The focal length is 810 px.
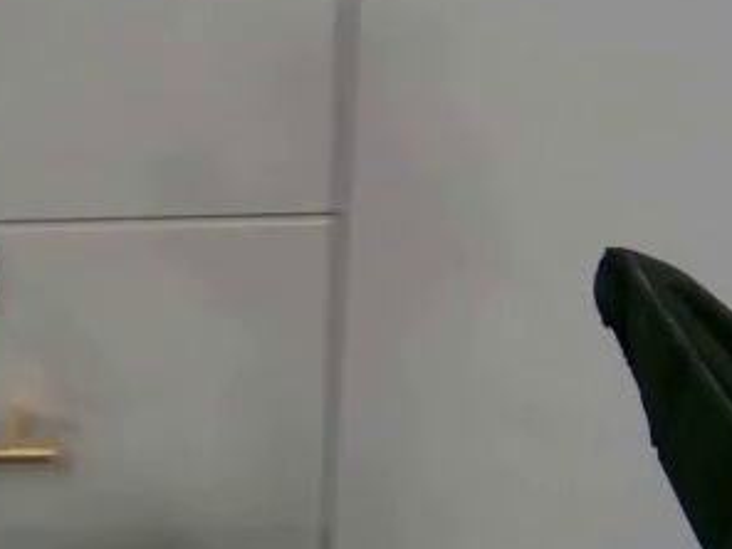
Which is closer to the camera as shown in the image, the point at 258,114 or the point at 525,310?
the point at 258,114

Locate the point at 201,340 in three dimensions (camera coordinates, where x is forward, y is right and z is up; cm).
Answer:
(38.1, -7.9, -3.1)

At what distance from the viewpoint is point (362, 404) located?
432 millimetres

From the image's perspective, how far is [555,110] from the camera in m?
0.321

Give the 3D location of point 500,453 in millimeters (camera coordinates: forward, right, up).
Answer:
(478, 74, -102)

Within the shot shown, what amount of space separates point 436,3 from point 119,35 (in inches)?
4.30

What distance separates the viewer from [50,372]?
38.5 cm

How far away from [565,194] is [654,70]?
58 millimetres

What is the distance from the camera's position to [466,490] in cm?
50.3

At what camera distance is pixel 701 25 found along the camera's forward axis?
306 mm

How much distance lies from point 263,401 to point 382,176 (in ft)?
0.494

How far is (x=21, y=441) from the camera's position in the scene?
1.365 ft

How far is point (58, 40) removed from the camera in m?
0.271

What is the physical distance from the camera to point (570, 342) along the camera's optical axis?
415 mm

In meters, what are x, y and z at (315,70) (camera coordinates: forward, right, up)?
(0.295, -0.019, 0.074)

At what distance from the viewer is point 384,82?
303 mm

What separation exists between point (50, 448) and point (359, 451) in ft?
0.562

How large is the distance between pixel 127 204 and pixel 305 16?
0.345 feet

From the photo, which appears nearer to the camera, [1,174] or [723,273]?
[1,174]

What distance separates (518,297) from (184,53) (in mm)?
192

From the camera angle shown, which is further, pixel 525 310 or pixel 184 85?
pixel 525 310
